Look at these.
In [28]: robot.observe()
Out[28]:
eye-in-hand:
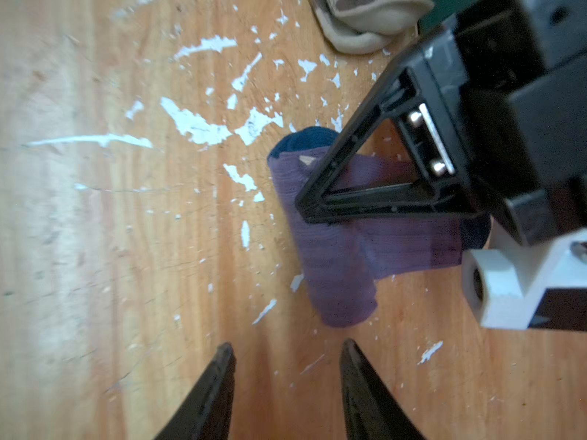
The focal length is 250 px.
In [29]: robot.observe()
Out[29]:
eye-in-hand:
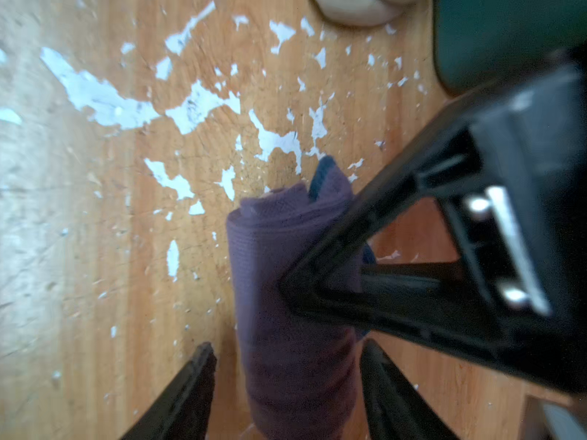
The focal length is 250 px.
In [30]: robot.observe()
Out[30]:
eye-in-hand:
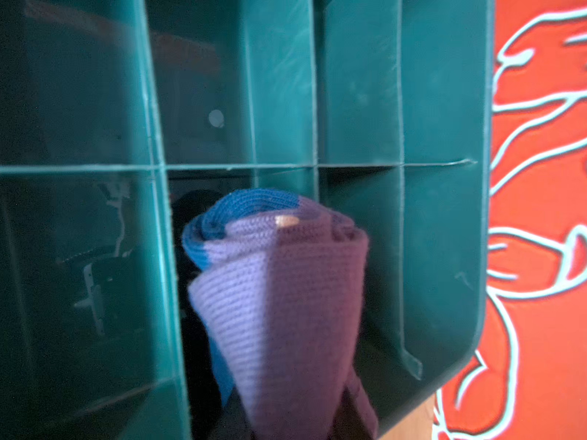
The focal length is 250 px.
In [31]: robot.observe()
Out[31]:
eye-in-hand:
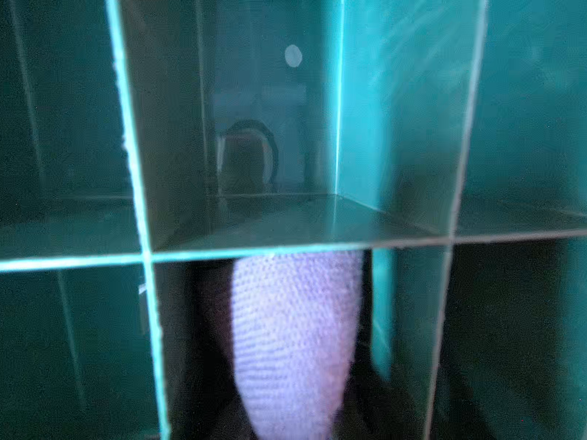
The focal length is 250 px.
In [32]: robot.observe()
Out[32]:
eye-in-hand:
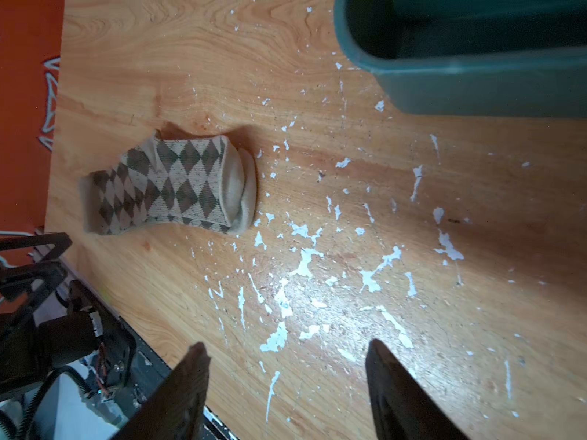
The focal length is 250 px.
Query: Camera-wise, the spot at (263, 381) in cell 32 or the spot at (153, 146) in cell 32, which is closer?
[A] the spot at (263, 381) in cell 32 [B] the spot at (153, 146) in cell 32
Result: A
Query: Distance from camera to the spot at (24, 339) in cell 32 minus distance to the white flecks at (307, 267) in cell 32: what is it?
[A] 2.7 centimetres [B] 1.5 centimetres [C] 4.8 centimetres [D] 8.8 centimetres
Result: D
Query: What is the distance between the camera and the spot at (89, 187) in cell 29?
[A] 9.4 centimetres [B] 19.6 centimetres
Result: A
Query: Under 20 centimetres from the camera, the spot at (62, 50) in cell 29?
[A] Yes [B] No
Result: A
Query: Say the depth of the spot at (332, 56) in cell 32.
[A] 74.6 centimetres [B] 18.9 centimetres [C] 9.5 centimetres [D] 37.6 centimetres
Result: B
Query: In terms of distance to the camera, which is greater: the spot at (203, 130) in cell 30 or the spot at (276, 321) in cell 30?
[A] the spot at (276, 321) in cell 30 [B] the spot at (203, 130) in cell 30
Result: B
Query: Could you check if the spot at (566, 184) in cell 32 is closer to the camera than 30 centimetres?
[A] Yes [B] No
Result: A
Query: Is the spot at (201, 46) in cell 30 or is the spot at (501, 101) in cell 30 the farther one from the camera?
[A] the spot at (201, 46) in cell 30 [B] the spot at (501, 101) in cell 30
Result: B
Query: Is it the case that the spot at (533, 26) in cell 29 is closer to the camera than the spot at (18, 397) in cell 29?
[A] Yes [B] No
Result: B
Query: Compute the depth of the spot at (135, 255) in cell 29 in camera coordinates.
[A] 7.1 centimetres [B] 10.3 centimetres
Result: B
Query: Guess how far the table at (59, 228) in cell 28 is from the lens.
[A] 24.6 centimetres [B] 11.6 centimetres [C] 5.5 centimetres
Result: B
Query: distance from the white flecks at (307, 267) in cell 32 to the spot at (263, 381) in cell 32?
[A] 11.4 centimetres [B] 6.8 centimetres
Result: A
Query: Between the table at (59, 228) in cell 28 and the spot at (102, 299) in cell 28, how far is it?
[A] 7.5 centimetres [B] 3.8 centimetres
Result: B
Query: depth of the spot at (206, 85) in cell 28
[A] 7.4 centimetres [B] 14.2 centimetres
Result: B
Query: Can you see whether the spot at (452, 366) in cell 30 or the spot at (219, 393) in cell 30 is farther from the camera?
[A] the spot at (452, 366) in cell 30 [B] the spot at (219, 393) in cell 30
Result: A
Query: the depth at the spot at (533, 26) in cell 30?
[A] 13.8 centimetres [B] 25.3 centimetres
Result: B
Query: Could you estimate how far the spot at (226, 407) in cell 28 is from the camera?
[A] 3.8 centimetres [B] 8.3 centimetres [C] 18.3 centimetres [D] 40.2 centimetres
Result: B
